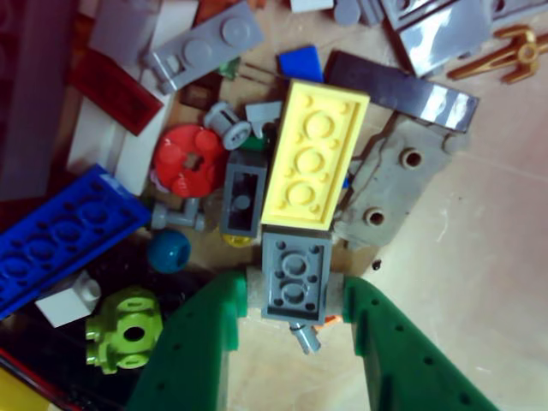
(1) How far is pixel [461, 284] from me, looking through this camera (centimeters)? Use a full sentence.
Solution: From the viewpoint of this photo, pixel [461, 284] is 13.5 cm away.
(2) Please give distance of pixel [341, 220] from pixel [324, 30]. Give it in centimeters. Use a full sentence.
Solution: Pixel [341, 220] and pixel [324, 30] are 6.7 cm apart.
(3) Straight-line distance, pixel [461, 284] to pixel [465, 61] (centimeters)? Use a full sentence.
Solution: Taking depth into account, pixel [461, 284] and pixel [465, 61] are 9.4 cm apart.
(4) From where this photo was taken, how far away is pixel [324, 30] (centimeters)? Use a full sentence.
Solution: In camera coordinates, pixel [324, 30] has a depth of 9.6 cm.
